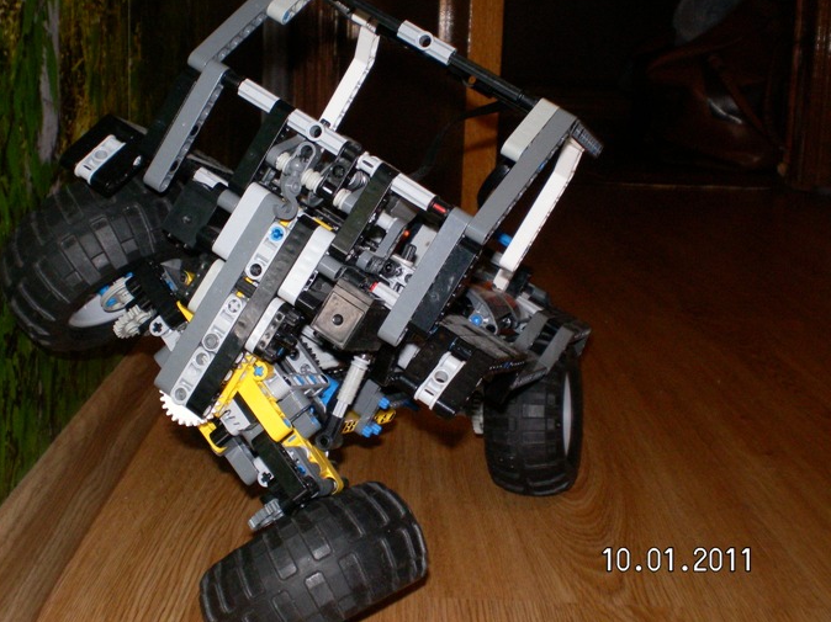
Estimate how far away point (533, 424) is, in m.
0.698
